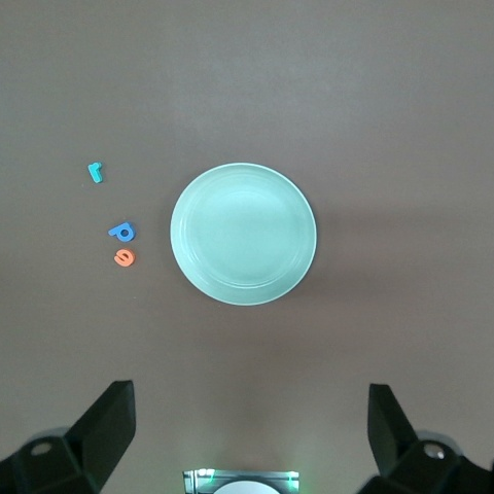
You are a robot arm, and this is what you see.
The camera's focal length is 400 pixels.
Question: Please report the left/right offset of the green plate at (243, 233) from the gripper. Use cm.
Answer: 3.9 centimetres to the left.

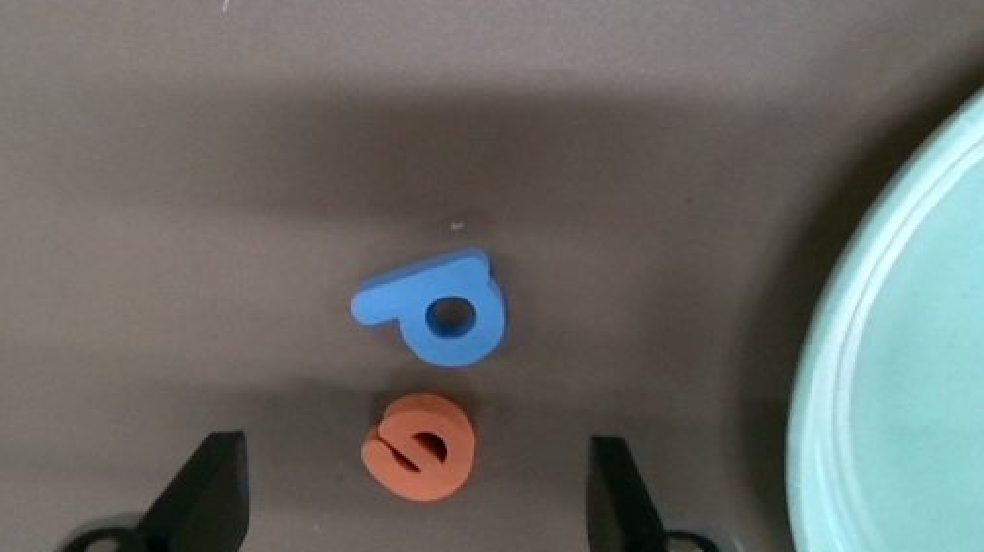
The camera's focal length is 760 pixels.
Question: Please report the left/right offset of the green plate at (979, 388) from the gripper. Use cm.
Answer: 12.9 centimetres to the right.

